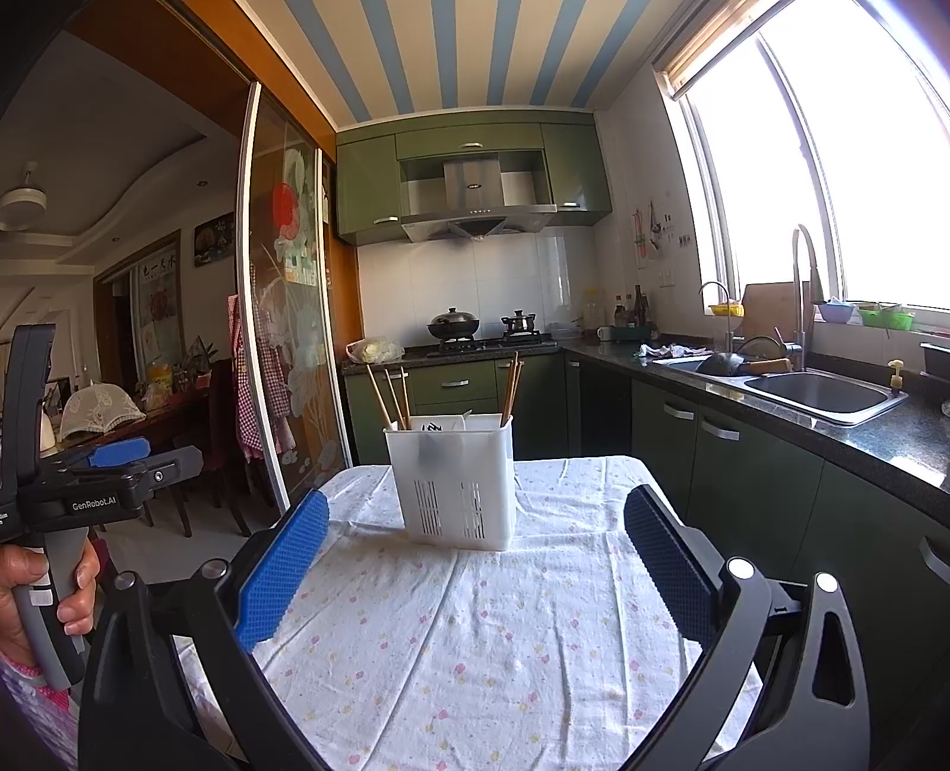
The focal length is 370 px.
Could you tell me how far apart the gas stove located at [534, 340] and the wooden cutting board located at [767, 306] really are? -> 57.2 inches
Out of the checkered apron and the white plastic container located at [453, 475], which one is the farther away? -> the checkered apron
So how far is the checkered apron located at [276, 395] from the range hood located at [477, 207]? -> 59.1 inches
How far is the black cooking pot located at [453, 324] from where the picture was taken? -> 85.2 inches
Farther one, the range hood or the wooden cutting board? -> the range hood
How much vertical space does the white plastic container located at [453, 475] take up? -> 6.2 inches
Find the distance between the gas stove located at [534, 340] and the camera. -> 89.0 inches
